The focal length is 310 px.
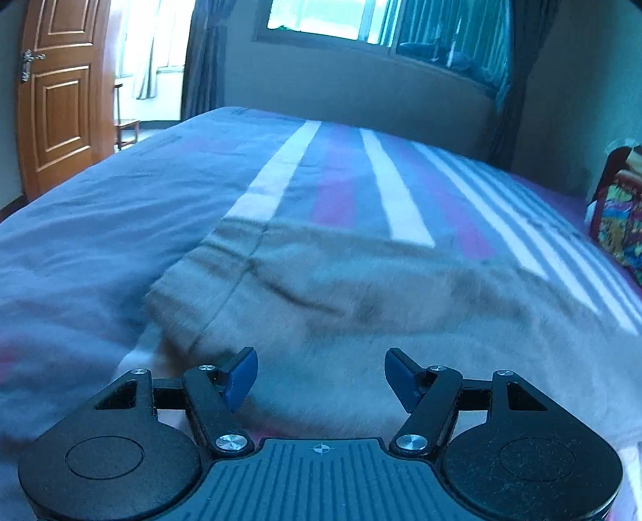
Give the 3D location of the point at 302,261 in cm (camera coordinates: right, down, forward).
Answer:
(-1.5, 0.1, 24.9)

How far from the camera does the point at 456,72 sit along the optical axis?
163.3 cm

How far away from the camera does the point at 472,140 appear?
5.815ft

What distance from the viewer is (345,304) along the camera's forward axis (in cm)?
22.2

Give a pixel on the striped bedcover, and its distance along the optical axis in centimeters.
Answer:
(117, 226), 29.0 centimeters

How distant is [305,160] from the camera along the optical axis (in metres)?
0.587

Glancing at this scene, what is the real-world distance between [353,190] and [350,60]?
5.103ft

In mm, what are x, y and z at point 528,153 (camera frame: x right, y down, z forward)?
(1433, -768, 1698)

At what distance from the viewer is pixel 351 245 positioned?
0.287 m

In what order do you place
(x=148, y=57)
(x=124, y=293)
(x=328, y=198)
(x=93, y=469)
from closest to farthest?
1. (x=93, y=469)
2. (x=124, y=293)
3. (x=328, y=198)
4. (x=148, y=57)

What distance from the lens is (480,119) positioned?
1.703 meters

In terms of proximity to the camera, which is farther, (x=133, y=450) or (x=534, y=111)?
(x=534, y=111)

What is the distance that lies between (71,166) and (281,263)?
2.084 meters

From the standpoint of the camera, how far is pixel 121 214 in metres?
0.312

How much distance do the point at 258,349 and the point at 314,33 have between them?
194.6cm

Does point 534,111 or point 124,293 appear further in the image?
point 534,111

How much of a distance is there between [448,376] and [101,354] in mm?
204

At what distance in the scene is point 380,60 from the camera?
5.161ft
